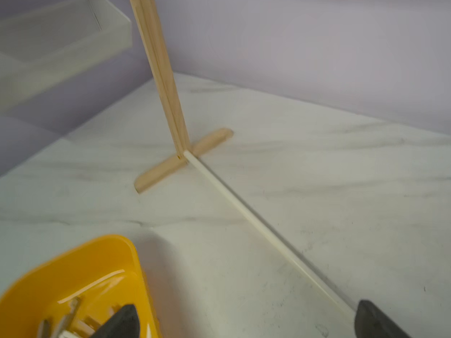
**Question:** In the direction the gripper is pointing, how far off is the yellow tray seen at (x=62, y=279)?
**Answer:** 165 millimetres

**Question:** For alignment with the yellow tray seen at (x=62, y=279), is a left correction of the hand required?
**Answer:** Yes

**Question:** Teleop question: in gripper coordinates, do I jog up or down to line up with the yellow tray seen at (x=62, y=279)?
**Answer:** Down

